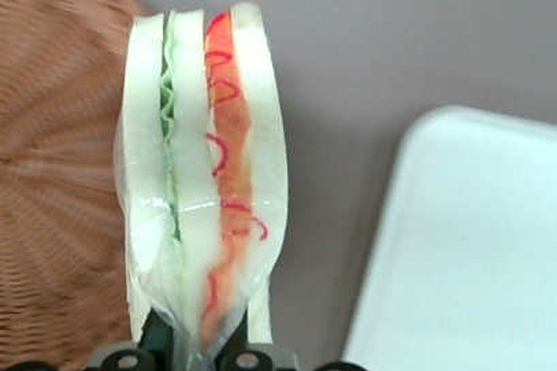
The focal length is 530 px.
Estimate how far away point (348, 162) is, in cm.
34.5
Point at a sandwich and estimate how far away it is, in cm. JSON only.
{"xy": [199, 184], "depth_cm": 14.5}
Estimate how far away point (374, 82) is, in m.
0.334
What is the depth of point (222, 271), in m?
0.139
